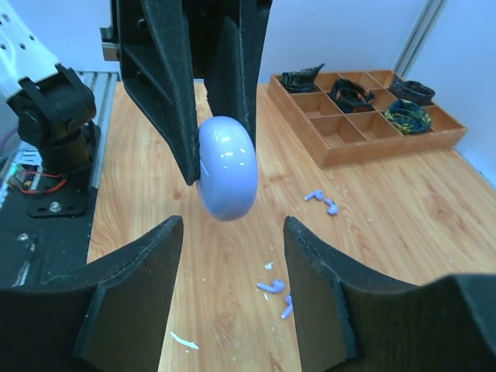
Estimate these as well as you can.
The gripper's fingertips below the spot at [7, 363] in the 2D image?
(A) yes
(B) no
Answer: (B)
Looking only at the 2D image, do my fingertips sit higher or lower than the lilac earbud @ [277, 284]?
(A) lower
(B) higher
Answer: (B)
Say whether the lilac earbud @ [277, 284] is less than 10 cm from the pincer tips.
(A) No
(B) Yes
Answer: (A)
